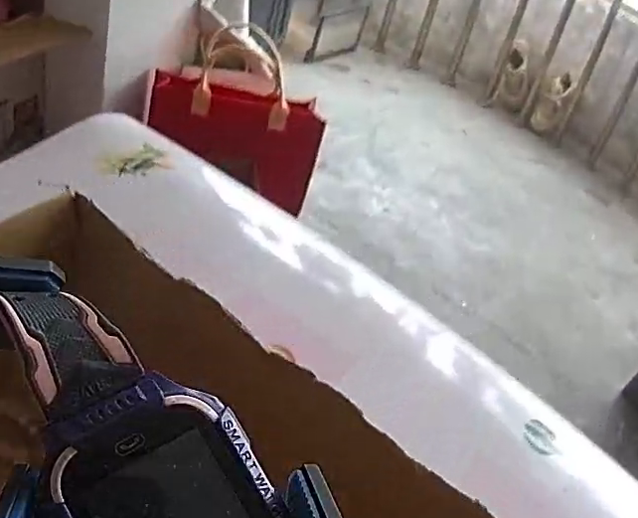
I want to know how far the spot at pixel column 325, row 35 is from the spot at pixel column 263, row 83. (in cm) 76.8 cm
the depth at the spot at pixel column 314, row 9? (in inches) 74.8 in
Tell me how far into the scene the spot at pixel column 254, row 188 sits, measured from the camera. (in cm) 119.1 cm
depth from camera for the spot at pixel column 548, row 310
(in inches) 50.1 in
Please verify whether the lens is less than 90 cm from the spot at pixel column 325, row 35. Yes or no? no
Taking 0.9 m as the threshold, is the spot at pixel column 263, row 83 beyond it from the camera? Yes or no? yes
